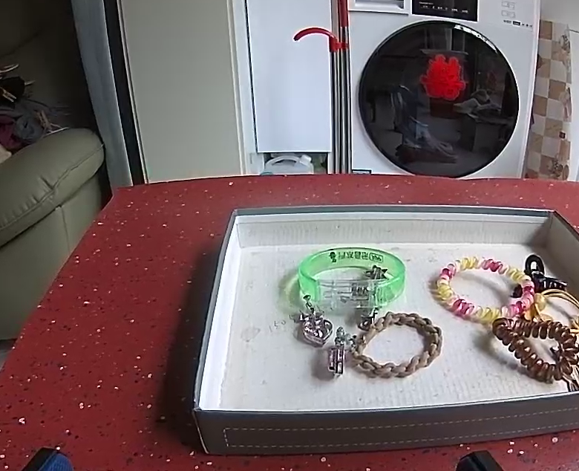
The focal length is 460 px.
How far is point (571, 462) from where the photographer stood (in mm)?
188

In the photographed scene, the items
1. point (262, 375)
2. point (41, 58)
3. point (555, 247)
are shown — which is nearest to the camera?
point (262, 375)

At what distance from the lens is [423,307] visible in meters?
0.303

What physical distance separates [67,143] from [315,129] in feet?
2.401

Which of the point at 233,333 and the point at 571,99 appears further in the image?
the point at 571,99

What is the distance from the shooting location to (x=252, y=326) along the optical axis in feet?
0.958

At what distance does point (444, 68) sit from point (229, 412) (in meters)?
1.274

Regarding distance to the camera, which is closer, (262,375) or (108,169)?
(262,375)

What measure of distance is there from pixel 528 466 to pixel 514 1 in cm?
134.1

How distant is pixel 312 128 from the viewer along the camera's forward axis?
139.1cm

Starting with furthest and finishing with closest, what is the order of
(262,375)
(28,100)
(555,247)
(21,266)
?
(28,100) > (21,266) > (555,247) > (262,375)

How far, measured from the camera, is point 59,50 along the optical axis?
1.212 meters

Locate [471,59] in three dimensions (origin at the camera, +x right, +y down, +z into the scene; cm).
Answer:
(52.7, -53.1, 120.3)

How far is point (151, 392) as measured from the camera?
0.249 meters

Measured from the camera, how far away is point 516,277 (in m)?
0.305

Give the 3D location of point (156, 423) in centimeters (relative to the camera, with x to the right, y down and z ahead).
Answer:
(-7.3, 10.1, 22.8)

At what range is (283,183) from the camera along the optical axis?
51.6 cm

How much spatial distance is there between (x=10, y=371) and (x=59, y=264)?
2.348 feet

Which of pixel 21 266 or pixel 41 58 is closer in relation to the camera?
pixel 21 266

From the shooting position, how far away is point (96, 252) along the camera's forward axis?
15.81 inches

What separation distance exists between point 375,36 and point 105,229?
1035 millimetres

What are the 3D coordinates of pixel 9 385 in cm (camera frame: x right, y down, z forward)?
(-18.8, 9.3, 25.2)

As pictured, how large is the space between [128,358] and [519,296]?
11.09 inches
